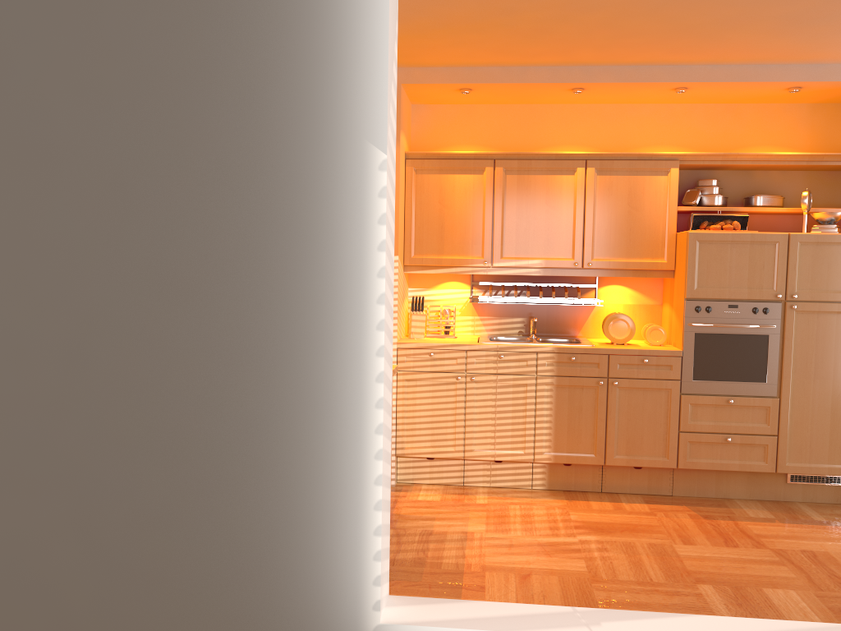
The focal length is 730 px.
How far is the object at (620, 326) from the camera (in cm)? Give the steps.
Edges: (602, 328), (635, 328)
Physical size ≈ 22.0 cm
Size in pixels = 635 − 602 = 33 px
Distance = focal length × physical size ÷ size in pixels = 730 × 22.0 ÷ 33 = 486.7 cm
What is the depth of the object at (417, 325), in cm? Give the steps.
Edges: (417, 311), (417, 339)
Physical size ≈ 18.7 cm
Size in pixels = 339 − 311 = 28 px
Distance = focal length × physical size ÷ size in pixels = 730 × 18.7 ÷ 28 = 487.5 cm
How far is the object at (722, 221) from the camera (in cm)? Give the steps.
Edges: (689, 221), (748, 221)
Physical size ≈ 37.8 cm
Size in pixels = 748 − 689 = 59 px
Distance = focal length × physical size ÷ size in pixels = 730 × 37.8 ÷ 59 = 467.7 cm
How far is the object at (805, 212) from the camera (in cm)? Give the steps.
Edges: (807, 188), (805, 233)
Physical size ≈ 28.0 cm
Size in pixels = √((807 − 805)² + (233 − 188)²) = 45 px
Distance = focal length × physical size ÷ size in pixels = 730 × 28.0 ÷ 45 = 454.2 cm
